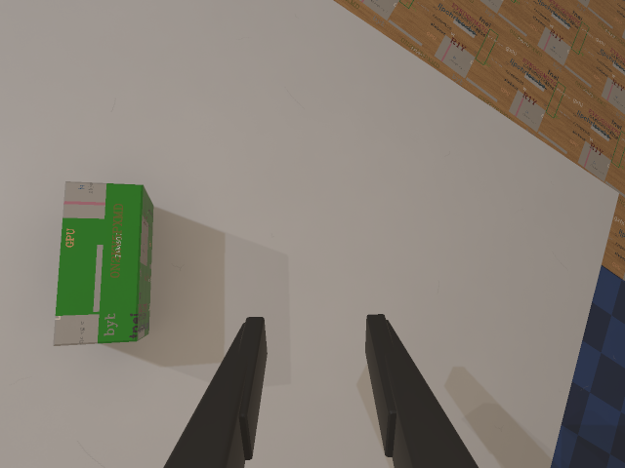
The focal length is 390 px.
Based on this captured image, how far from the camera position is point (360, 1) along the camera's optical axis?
3.698ft

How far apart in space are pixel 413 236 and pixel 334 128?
0.291 feet

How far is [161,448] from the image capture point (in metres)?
0.196

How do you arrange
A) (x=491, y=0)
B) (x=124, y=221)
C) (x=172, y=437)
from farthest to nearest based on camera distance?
(x=491, y=0) → (x=172, y=437) → (x=124, y=221)

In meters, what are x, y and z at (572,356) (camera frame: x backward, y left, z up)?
(-0.276, -0.186, -0.087)

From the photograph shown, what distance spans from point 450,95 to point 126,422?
292 mm

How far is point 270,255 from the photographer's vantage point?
228 millimetres

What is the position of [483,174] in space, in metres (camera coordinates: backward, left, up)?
(-0.281, -0.125, 0.044)

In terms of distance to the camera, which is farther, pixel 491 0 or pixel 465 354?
pixel 491 0

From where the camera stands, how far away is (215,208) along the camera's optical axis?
0.735 ft

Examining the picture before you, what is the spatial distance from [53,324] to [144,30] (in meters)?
0.173

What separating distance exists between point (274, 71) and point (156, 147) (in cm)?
9.0

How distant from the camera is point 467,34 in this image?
47.96 inches

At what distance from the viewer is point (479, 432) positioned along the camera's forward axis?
0.808 ft

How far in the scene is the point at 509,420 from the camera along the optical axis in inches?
9.97

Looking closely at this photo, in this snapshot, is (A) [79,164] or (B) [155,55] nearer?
(A) [79,164]

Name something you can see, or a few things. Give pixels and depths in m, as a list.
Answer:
- box (104, 264): 0.165 m

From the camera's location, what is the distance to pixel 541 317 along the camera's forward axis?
0.899 feet
